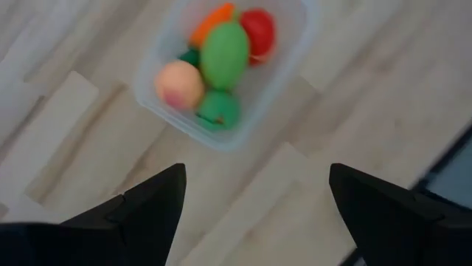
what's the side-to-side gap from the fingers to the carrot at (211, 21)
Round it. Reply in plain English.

Something like 0.04 metres to the left.

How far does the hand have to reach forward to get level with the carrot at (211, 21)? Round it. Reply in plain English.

0.19 metres from the fingertips.

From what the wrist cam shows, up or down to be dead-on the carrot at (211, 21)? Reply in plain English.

I'd say up.

